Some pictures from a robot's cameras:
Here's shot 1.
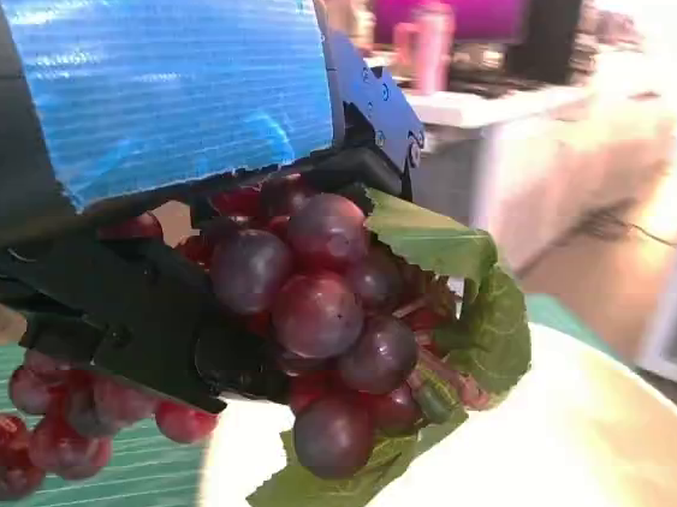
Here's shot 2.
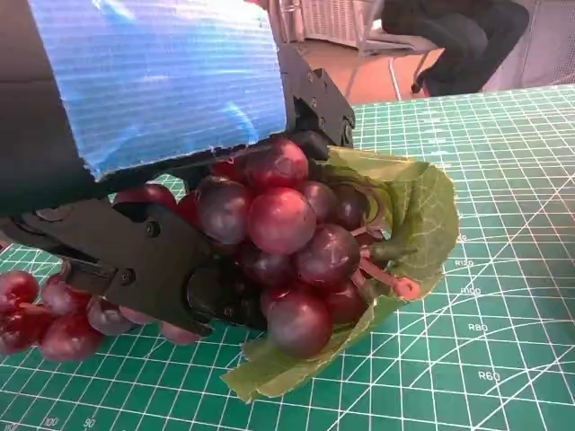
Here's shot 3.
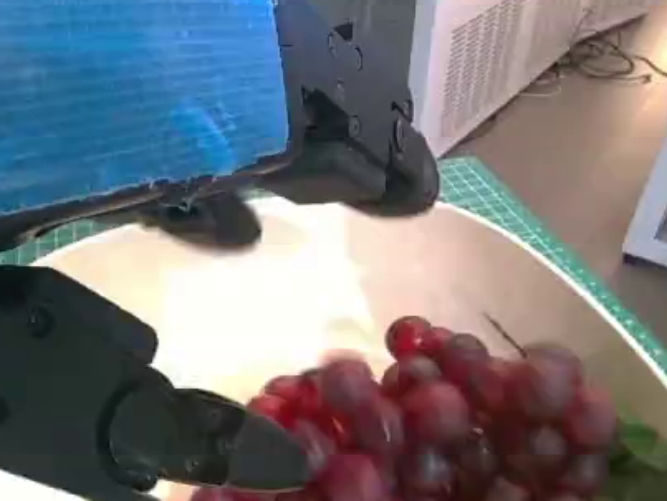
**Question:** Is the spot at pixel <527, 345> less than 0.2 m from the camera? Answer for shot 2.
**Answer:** yes

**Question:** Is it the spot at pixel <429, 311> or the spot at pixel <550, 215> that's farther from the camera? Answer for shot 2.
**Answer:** spot at pixel <550, 215>

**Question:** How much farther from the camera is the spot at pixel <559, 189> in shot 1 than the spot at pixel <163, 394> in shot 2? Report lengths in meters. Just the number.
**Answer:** 1.93

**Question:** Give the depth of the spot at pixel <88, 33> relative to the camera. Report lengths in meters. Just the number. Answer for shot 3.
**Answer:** 0.06

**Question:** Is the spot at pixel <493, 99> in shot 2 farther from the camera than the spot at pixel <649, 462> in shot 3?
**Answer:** yes

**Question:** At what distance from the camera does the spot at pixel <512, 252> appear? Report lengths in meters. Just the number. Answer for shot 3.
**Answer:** 0.28

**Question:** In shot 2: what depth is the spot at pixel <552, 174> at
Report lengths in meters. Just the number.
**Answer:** 0.19

